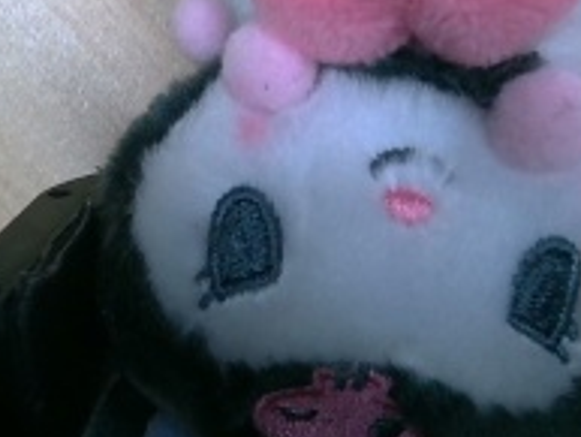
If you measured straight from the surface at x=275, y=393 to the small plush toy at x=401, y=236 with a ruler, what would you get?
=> approx. 0.021 m
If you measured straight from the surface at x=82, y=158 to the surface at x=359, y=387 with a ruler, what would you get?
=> approx. 0.071 m
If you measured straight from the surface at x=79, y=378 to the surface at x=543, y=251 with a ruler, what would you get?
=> approx. 0.053 m
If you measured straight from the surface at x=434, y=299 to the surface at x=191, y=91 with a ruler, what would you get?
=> approx. 0.032 m
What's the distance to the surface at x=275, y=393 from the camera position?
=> approx. 0.068 m
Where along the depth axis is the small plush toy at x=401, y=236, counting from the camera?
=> approx. 0.061 m
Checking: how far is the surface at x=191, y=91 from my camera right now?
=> approx. 0.066 m
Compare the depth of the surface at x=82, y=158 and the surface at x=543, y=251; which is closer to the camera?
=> the surface at x=543, y=251
